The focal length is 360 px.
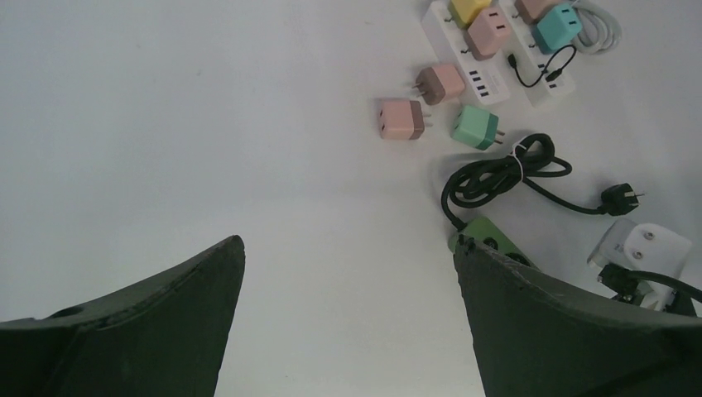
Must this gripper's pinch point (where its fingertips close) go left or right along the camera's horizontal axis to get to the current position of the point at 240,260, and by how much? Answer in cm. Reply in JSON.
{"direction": "left", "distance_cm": 4.4}

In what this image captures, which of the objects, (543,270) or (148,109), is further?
(543,270)

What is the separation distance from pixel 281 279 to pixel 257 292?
1.01 inches

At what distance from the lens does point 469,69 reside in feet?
1.422

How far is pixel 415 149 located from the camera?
1.376 ft

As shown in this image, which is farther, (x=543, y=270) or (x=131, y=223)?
(x=543, y=270)

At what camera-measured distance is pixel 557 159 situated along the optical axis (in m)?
0.443

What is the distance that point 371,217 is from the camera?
0.384 meters

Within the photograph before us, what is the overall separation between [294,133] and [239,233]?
12.4 centimetres

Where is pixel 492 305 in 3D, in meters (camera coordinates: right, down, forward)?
(0.043, 0.033, 0.108)

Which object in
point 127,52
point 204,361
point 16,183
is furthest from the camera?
point 127,52

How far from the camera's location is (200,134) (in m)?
0.373

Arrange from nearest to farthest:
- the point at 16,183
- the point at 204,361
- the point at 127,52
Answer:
the point at 204,361
the point at 16,183
the point at 127,52

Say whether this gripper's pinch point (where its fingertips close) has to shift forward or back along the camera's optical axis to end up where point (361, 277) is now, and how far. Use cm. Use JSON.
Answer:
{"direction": "forward", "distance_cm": 21.4}

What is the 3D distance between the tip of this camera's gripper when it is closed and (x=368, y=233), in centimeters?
23.1

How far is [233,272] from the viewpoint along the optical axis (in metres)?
0.134

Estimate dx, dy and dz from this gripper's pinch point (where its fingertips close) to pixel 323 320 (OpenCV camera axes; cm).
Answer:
(-2.7, 10.0, 19.5)

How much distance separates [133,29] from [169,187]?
0.193 m

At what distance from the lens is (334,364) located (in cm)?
33.5

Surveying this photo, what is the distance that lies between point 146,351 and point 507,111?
0.483 m

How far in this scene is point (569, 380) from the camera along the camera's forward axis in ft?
0.231

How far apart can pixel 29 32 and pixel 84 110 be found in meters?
0.107

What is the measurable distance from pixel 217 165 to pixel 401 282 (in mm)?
226

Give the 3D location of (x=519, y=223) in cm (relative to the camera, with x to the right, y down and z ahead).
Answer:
(19.7, 2.9, 41.9)

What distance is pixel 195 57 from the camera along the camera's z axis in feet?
1.303

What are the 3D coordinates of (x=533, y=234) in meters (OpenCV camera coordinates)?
(0.214, 0.041, 0.419)

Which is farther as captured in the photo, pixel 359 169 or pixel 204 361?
pixel 359 169
